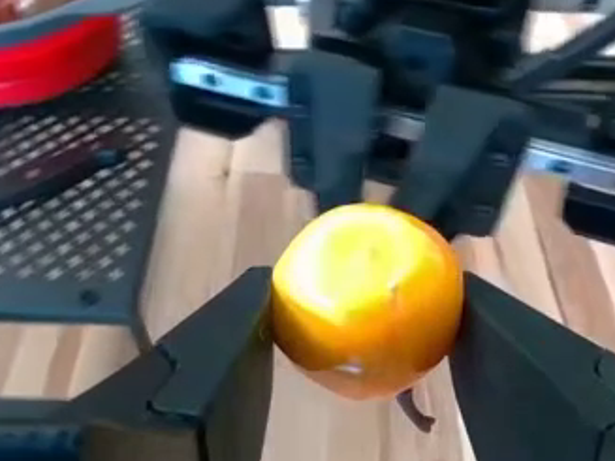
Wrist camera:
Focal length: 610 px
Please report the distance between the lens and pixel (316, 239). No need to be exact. ~10 centimeters.
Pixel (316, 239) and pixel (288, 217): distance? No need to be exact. ~43 centimeters.
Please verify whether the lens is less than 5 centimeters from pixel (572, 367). No.
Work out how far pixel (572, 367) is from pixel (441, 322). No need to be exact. ~2 centimeters.
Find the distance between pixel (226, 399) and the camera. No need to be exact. ~7 centimeters.
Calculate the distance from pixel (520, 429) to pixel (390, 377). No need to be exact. ~2 centimeters.
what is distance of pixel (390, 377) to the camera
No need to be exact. ~9 centimeters.
